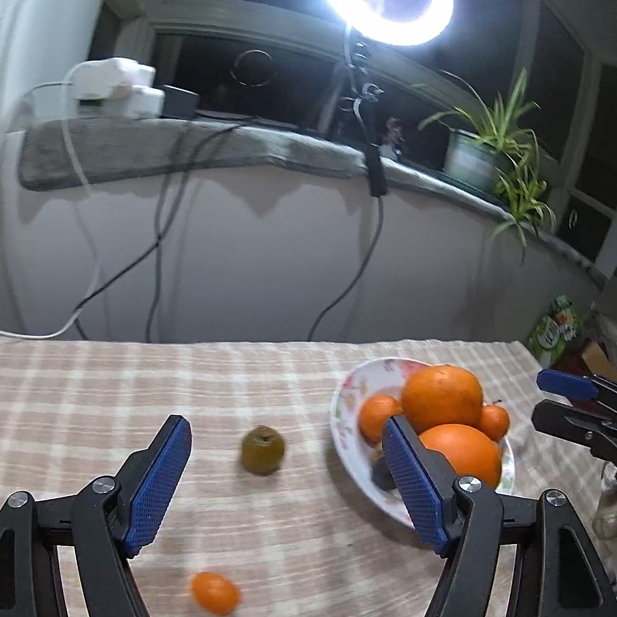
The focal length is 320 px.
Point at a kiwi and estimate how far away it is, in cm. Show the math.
Location: (262, 449)
Edges: (240, 446), (284, 455)
Apparent size = sqrt((284 - 240)^2 + (455 - 446)^2) = 45 px
Real size: about 3.0 cm
Distance from the camera = focal length * real size / apparent size = 320 * 3.0 / 45 = 21.3 cm
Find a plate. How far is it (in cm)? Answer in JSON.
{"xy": [348, 401], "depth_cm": 24.9}
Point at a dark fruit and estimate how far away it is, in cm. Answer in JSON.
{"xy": [380, 474], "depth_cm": 19.4}
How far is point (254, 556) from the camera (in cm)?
16.2
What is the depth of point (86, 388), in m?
0.225
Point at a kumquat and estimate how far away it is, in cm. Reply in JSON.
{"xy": [215, 593], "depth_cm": 12.4}
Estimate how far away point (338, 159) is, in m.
0.353
